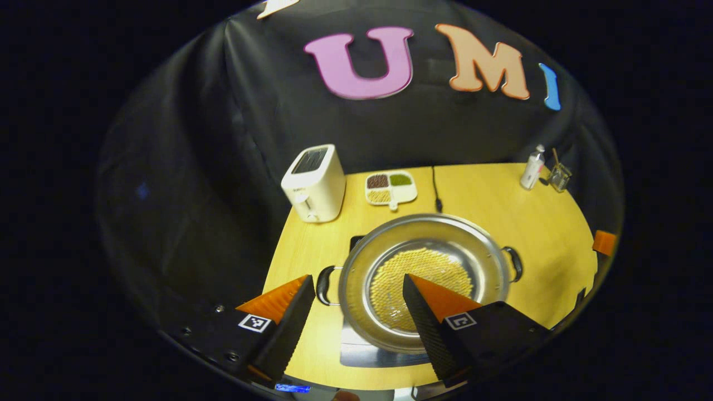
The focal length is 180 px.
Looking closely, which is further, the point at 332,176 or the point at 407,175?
the point at 407,175

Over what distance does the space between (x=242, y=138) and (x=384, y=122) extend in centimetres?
46.3

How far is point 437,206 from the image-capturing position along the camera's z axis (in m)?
0.45

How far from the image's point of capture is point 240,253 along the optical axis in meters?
0.46

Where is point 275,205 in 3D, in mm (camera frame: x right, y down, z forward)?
(-326, 11, 652)

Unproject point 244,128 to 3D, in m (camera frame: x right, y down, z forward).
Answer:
(-0.385, -0.289, 0.463)

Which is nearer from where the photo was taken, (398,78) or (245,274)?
(398,78)

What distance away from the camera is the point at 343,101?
43.7 cm

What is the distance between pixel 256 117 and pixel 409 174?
57.3 centimetres

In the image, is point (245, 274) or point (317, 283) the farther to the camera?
point (245, 274)

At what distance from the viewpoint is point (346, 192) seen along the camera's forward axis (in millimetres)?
586

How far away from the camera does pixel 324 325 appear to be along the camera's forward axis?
0.890 feet

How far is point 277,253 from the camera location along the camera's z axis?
444 millimetres

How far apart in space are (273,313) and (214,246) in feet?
1.50

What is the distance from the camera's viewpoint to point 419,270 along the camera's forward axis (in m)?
0.29

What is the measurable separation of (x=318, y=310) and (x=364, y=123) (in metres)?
0.57

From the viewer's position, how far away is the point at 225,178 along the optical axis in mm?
415

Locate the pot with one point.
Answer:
[396, 279]
